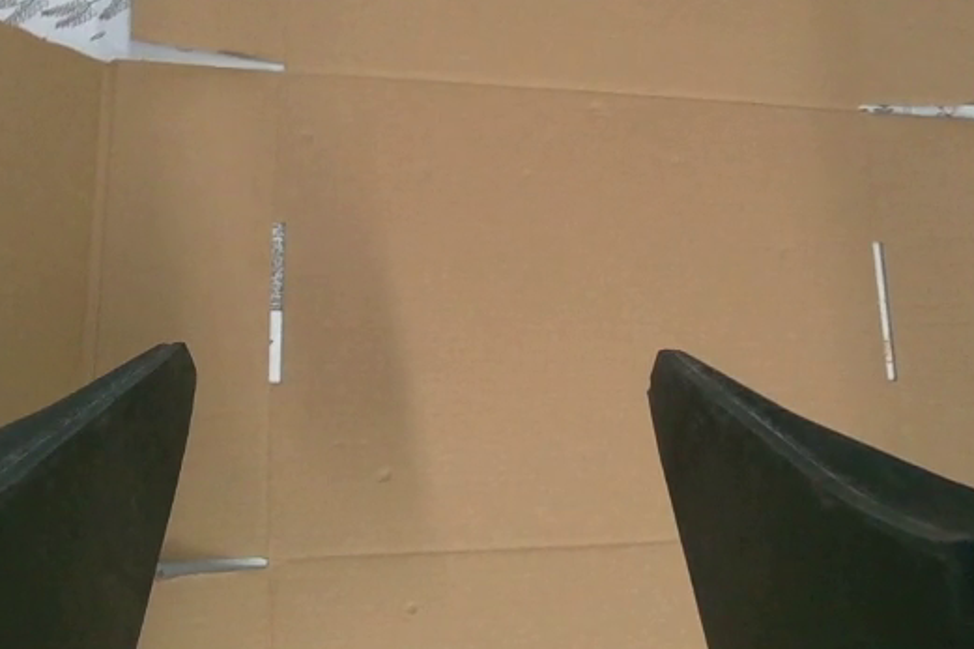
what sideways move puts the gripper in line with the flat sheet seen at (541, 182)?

right: 4.3 centimetres

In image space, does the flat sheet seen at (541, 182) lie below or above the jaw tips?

above

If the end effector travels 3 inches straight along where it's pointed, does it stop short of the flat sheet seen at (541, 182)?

yes

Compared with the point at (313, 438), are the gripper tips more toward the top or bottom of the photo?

top

